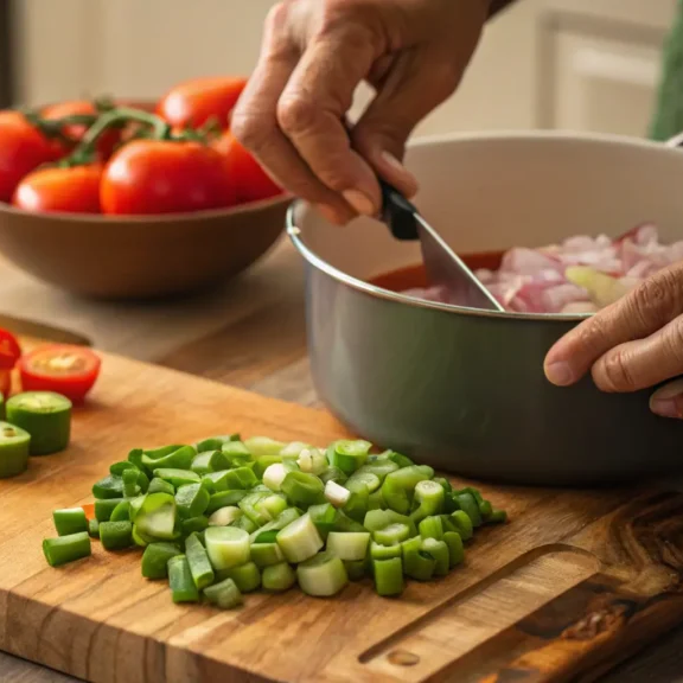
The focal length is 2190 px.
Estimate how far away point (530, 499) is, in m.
1.06
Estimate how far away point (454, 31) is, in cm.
121.0
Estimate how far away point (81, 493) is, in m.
1.08
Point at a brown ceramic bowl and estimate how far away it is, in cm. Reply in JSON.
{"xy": [121, 241], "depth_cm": 126.9}
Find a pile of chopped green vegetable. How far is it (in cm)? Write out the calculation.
Location: (274, 518)
Edge pixels: (56, 518), (504, 518)
Apparent size = 504 - 56 = 448 px
True size ≈ 20.7 cm
Distance from the camera = focal length × true size / apparent size = 2190 × 20.7 / 448 = 101.2 cm
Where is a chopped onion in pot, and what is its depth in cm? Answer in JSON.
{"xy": [575, 272], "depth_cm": 110.6}
